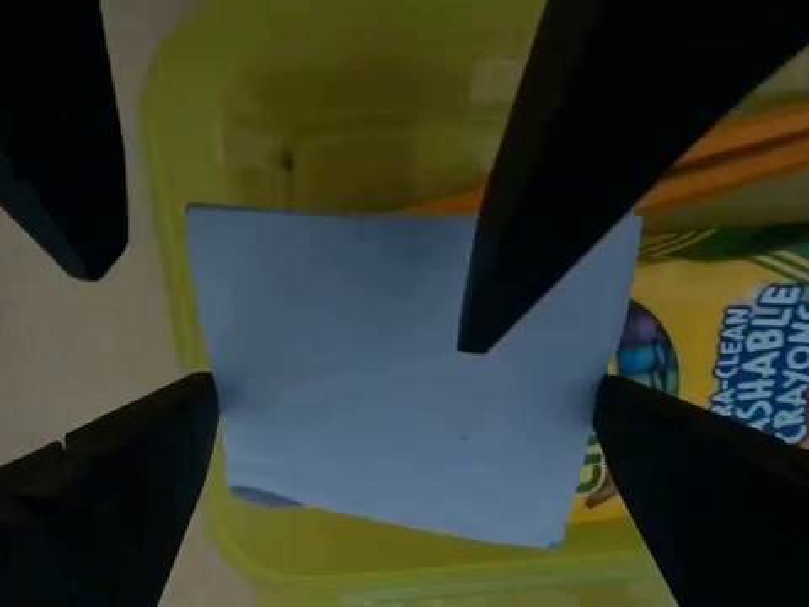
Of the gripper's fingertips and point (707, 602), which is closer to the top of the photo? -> the gripper's fingertips
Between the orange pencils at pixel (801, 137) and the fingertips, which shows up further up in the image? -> the orange pencils at pixel (801, 137)
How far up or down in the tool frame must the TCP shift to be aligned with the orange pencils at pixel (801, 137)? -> up 1.9 in
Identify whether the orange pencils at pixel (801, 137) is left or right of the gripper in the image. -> right
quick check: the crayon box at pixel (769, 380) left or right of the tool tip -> right
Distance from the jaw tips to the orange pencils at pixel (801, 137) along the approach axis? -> about 2.1 in
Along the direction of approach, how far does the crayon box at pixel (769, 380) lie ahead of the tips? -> about 1.3 in
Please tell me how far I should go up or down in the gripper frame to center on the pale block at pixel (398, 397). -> up 0.1 in
